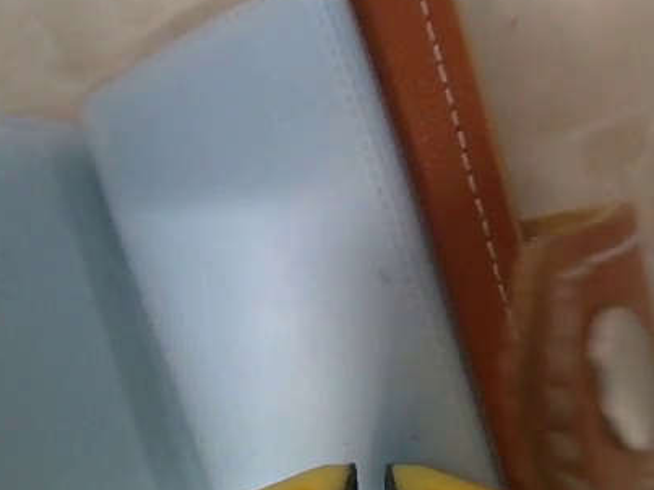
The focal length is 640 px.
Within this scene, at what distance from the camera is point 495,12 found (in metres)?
0.09

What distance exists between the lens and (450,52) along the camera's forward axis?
0.09 meters

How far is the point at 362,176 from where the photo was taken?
0.09m

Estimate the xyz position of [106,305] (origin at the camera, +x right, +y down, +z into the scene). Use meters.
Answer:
(-0.039, 0.011, 0.117)

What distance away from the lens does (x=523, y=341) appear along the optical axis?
0.08m

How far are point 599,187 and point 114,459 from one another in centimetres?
9.2

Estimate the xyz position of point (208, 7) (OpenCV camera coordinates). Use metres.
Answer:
(-0.021, -0.043, 0.117)

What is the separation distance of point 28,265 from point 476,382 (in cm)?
7.4

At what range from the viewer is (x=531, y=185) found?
0.10m

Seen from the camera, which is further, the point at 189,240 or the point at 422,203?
the point at 189,240

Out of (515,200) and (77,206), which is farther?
(77,206)

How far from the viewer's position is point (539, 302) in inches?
3.08

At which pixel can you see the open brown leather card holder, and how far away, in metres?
(276,234), 0.098 metres

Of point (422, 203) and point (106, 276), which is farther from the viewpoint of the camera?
point (106, 276)

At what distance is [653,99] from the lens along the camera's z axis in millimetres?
85

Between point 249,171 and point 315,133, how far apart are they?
0.01 meters

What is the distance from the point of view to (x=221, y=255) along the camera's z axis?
10.5cm
